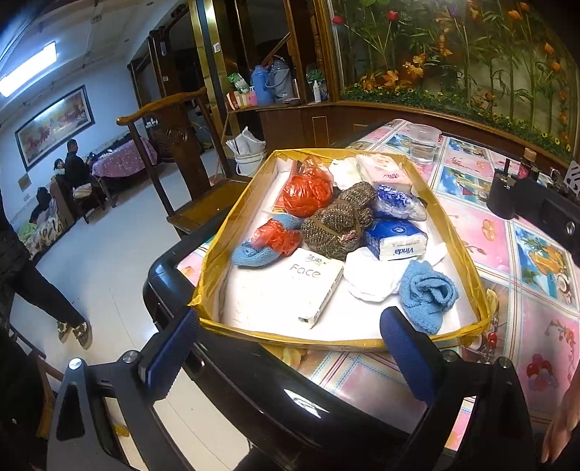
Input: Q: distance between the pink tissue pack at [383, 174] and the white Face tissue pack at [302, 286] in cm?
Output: 17 cm
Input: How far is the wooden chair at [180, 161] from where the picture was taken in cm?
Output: 89 cm
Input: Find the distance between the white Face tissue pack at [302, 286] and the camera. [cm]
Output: 18 cm
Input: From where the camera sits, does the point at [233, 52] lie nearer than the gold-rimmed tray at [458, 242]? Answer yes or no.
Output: no
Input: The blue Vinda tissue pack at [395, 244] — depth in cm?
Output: 19 cm
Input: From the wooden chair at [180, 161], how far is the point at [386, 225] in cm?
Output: 96 cm
